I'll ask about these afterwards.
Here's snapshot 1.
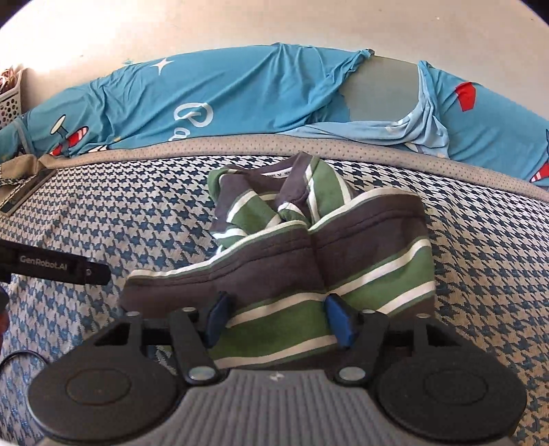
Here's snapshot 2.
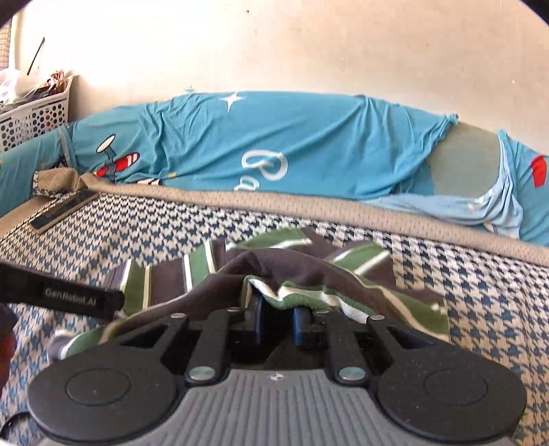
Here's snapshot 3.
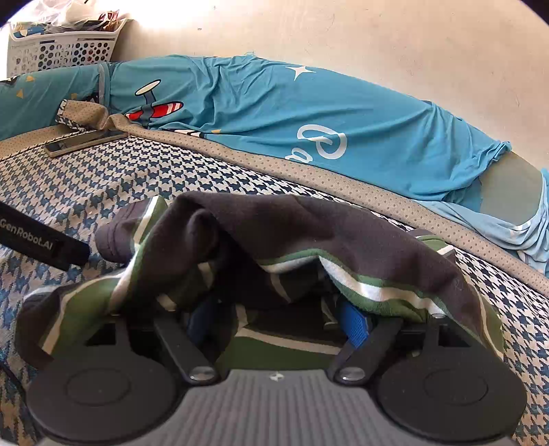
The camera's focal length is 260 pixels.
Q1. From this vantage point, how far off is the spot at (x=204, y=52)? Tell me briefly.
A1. 0.440 m from the camera.

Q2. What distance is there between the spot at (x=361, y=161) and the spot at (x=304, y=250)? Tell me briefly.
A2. Close to 0.279 m.

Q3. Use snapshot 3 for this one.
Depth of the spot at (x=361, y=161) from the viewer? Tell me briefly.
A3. 0.326 m from the camera.

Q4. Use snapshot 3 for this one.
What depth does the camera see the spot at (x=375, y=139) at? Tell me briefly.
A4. About 0.314 m from the camera.

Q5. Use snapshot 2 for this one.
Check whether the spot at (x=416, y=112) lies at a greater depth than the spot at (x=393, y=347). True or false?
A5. true

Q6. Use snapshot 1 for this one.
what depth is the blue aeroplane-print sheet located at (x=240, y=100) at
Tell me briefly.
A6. Close to 0.359 m.

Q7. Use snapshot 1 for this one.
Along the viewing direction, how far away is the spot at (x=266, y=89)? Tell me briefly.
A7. About 0.347 m.

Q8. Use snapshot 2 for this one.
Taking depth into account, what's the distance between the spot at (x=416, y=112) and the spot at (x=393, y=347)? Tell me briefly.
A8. About 0.367 m, straight-line.

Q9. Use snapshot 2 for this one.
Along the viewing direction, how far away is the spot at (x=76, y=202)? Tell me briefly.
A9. Approximately 0.391 m.

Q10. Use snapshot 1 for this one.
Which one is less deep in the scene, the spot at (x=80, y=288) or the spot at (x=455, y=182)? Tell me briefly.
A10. That's the spot at (x=80, y=288).

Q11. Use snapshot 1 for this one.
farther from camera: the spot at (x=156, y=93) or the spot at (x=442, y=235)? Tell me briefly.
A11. The spot at (x=156, y=93) lies farther out.

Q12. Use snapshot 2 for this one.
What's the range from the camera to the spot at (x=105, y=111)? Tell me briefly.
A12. Somewhere near 0.460 m.

